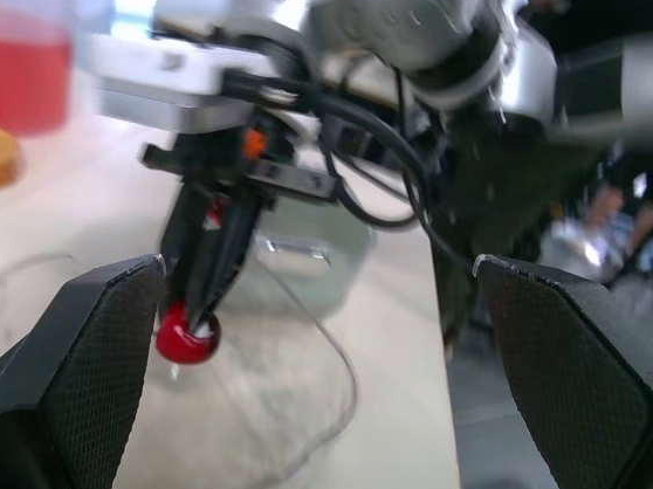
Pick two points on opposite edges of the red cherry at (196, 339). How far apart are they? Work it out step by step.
Real size ≈ 2.8 cm
Edges: (161, 325), (216, 347)
Apparent size = √((216 − 161)² + (347 − 325)²) = 59 px
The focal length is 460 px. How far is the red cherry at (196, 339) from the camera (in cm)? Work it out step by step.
Depth = focal length × real size / apparent size = 460 × 2.8 / 59 = 21.8 cm
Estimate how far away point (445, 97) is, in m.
0.283
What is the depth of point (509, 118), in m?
0.299
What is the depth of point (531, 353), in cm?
8.0
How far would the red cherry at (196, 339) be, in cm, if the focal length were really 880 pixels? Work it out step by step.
Depth = focal length × real size / apparent size = 880 × 2.8 / 59 = 41.8 cm
